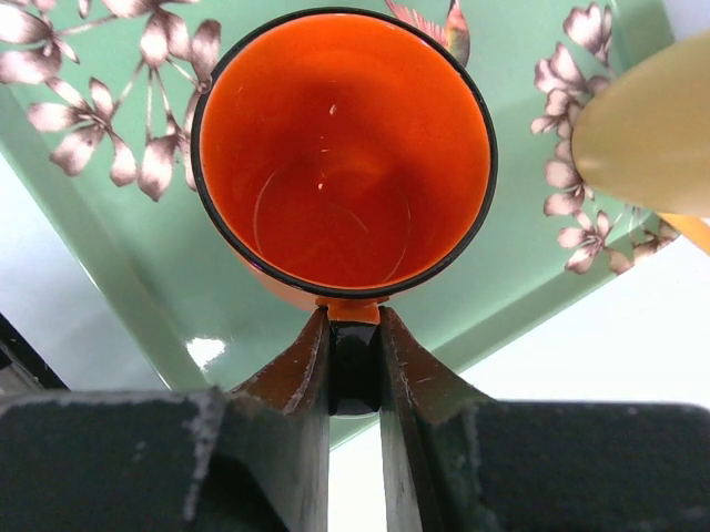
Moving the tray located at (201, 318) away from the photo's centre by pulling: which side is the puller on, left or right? left
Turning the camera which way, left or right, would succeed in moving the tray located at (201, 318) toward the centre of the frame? left
